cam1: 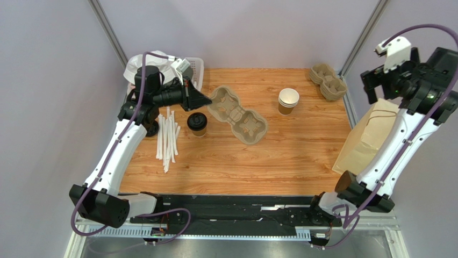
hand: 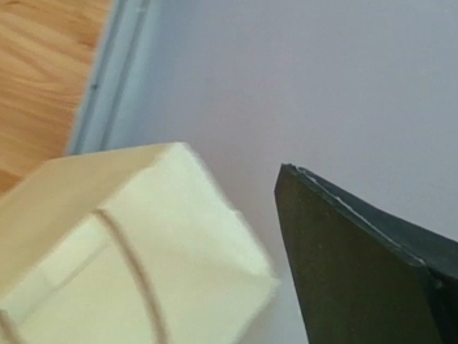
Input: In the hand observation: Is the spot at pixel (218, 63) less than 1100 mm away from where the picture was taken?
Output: Yes
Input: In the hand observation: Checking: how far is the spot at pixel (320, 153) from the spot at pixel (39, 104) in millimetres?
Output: 309 mm
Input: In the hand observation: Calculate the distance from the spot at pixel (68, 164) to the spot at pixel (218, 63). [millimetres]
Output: 164 mm
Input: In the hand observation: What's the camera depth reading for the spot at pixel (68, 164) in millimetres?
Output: 463 mm
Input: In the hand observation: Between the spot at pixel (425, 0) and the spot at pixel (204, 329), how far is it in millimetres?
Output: 233 mm
